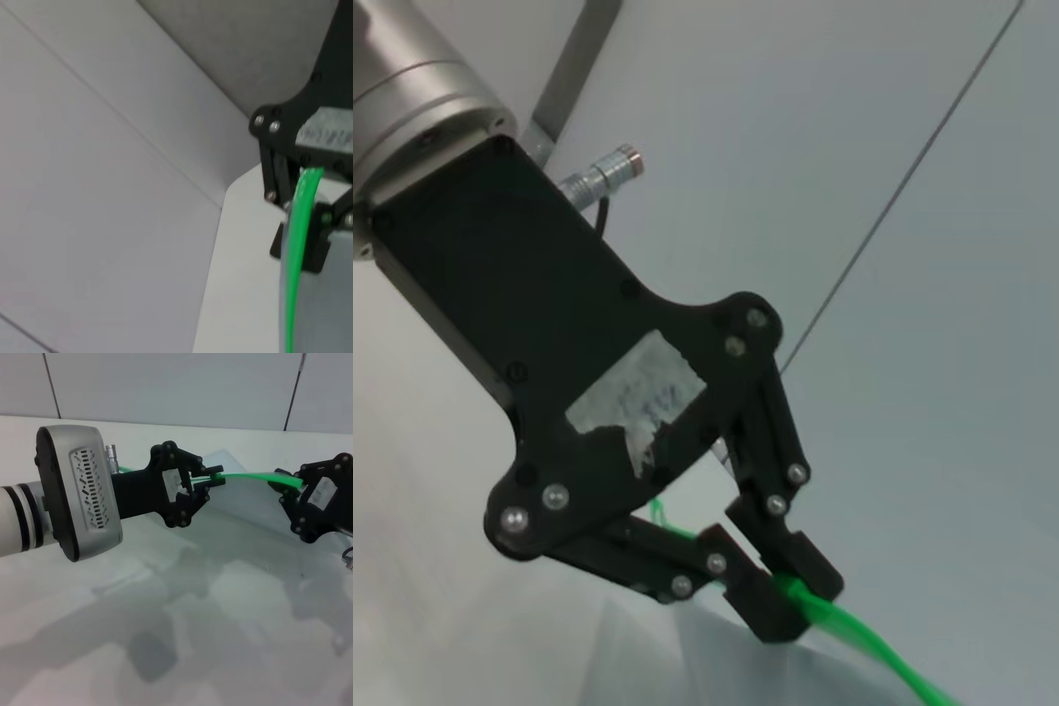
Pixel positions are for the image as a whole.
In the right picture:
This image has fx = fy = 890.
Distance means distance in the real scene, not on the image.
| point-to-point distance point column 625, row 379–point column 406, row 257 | 3.7 centimetres |
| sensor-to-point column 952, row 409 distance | 52.7 centimetres |
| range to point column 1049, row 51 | 49.8 centimetres |
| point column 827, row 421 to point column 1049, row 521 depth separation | 11.7 centimetres |
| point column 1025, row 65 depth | 50.7 centimetres |
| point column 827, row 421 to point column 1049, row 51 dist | 26.2 centimetres |
